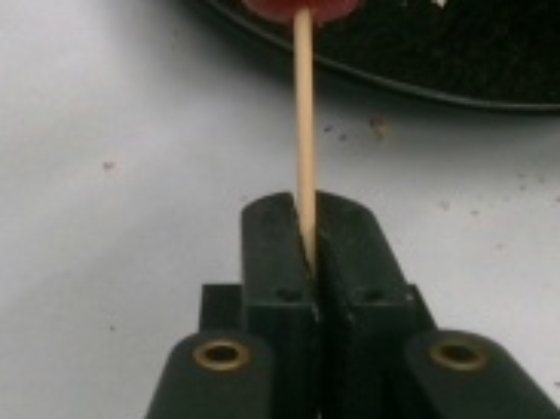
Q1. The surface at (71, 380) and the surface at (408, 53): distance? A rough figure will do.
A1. 11 centimetres

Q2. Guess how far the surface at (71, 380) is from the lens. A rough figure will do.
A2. 13 centimetres

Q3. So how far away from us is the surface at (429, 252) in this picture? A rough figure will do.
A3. 16 centimetres

